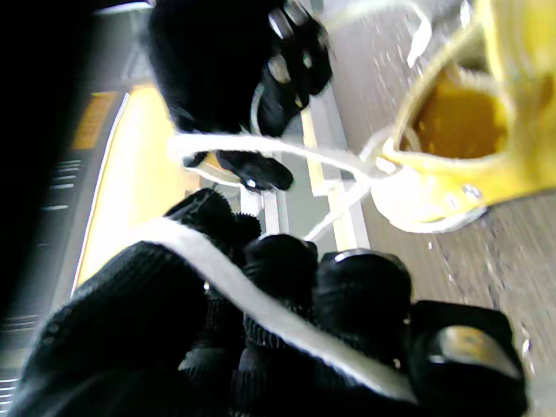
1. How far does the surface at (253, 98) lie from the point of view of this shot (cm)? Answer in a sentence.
The surface at (253, 98) appears at a camera distance of 19.4 centimeters.
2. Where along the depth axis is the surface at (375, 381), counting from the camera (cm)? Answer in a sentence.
Seen from the camera, the surface at (375, 381) lies at a depth of 6.2 centimeters.
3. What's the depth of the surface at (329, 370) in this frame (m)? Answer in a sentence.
Looking through the camera, the surface at (329, 370) is about 0.067 meters away.
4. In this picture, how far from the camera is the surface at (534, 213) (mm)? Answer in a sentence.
The surface at (534, 213) has a depth from the camera of 157 millimeters.
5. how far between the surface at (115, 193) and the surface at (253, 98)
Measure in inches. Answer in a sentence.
The direct distance between the surface at (115, 193) and the surface at (253, 98) works out to 18.4 inches.
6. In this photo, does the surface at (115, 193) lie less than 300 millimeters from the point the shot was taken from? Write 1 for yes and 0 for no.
0
